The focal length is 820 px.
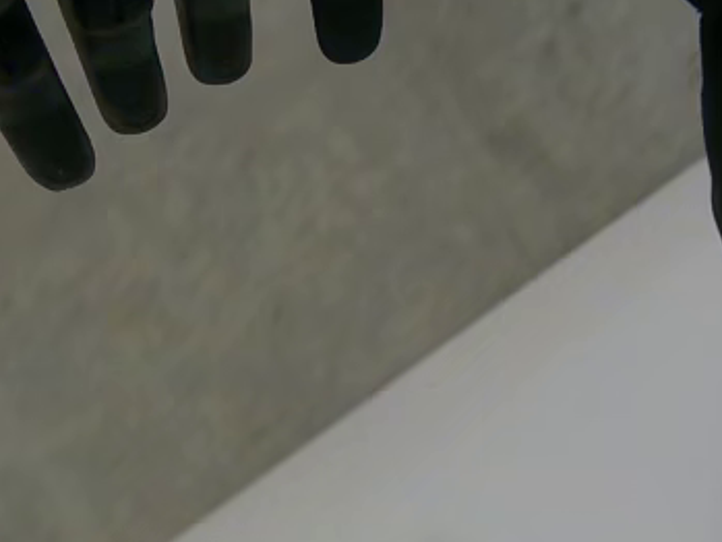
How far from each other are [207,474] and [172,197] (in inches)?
8.60

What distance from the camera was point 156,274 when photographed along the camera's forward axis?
62.7cm

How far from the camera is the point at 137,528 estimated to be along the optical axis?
2.052ft

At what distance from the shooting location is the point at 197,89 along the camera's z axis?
630mm

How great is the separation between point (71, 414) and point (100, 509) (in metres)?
0.079

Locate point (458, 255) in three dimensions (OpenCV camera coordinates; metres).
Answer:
(0.081, -0.012, 0.680)

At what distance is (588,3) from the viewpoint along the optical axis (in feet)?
2.296

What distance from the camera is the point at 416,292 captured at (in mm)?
672

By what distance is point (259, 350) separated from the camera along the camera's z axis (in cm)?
64.5

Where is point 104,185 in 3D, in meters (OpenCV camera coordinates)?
(-0.191, -0.063, 0.617)

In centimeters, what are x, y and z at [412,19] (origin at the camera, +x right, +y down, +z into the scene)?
(4.1, -19.7, 66.7)

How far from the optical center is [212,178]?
2.083ft

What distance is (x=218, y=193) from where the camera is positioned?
2.086ft

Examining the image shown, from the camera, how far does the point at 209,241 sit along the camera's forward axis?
0.635 metres

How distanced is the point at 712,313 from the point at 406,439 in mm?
209

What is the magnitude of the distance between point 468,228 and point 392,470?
249 millimetres

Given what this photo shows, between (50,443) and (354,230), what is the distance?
28.8cm

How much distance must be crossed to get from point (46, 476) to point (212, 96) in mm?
317
